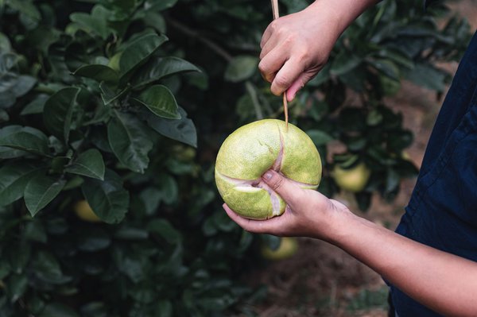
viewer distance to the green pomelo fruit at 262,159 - 108.5 centimeters.
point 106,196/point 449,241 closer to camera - Point 449,241.
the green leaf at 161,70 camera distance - 121.5 centimeters.
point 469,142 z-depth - 97.0 centimeters.
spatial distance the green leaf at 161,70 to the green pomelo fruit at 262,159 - 23.2 centimeters.
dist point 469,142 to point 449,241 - 12.6 centimeters.
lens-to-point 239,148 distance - 109.4 centimeters.
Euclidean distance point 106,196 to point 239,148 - 25.7 centimeters.
